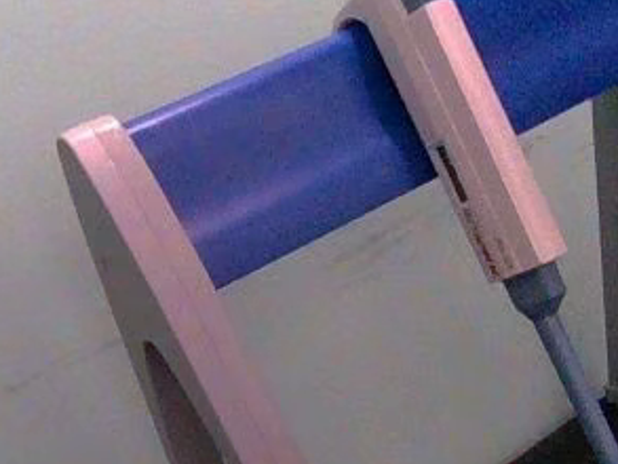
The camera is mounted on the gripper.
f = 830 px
From the viewpoint of this photo, pixel <125, 224> is 27.3 cm away.
In this image, the depth of pixel <150, 89> is roughly 43.2 cm.
The depth at pixel <294, 327> is 46.8 cm.
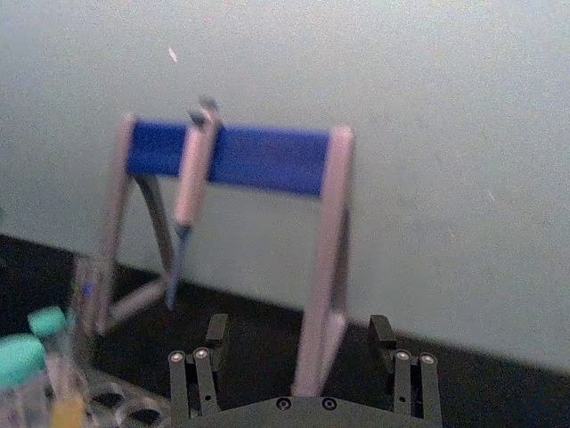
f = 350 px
From the viewpoint of this photo, pixel <325, 109> is 45.1 cm away.
In this image, the depth of pixel <538, 64> is roughly 36.5 cm.
The depth at pixel <370, 207> is 46.0 cm.
